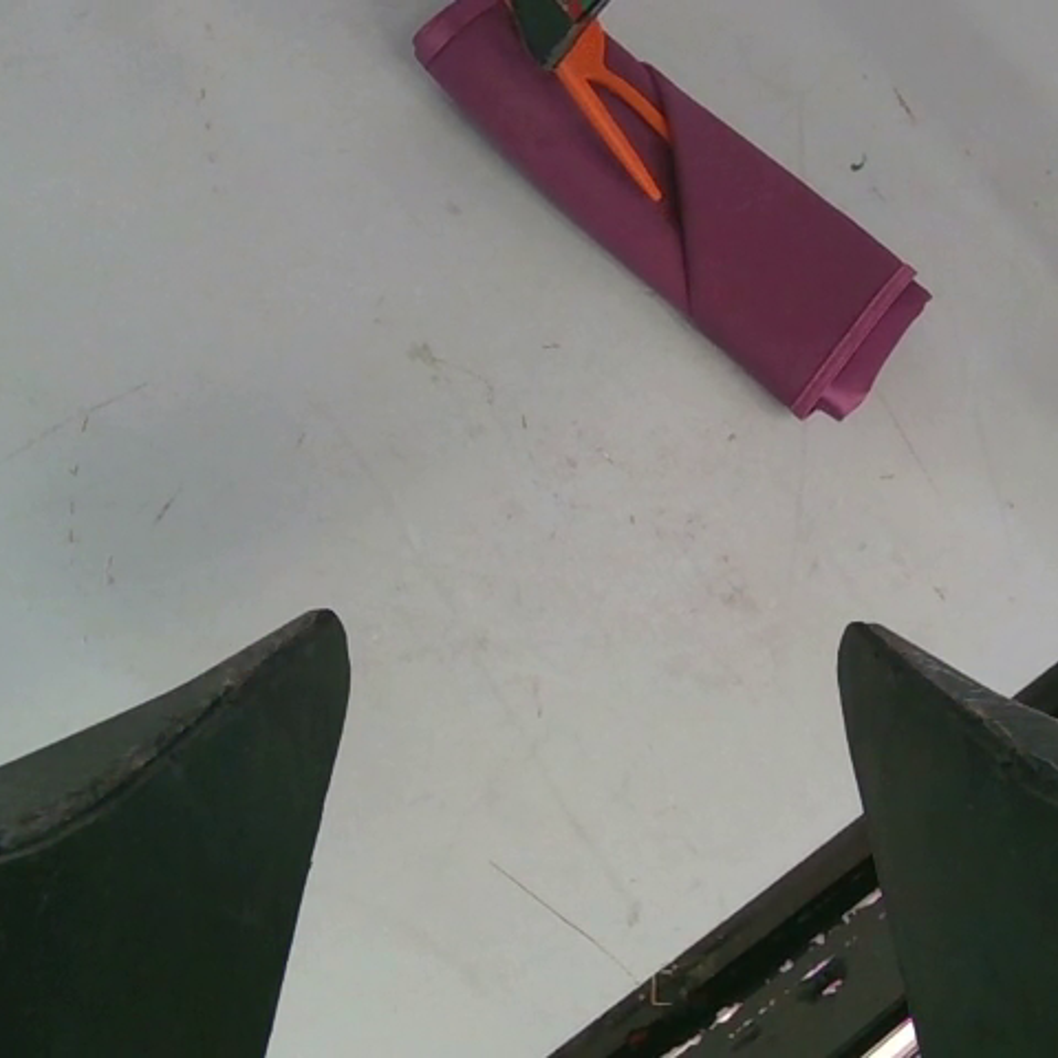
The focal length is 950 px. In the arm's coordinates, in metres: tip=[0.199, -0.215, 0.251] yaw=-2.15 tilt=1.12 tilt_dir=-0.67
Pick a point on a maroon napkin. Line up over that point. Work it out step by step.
Maroon napkin: at (743, 247)
Going straight down, the gripper lands at: (478, 715)
Gap right in the image ≈ 0.110 m
Gap up in the image ≈ 0.206 m
Image right, in the arm's axes = (cos(yaw), sin(yaw)) = (cos(-2.15), sin(-2.15)) = (-0.547, -0.837)
Image up, in the arm's axes = (-sin(yaw), cos(yaw)) = (0.837, -0.547)
Move = gap right × image right + gap up × image up = 0.110 × (-0.547, -0.837) + 0.206 × (0.837, -0.547) = (0.112, -0.205) m
New position = tip + move = (0.199, -0.215) + (0.112, -0.205) = (0.311, -0.420) m
Length of the move = √(0.112² + (-0.205)²) = 0.234 m
Lined up before moving (within 0.02 m)? 0.234 ≥ 0.02, so no
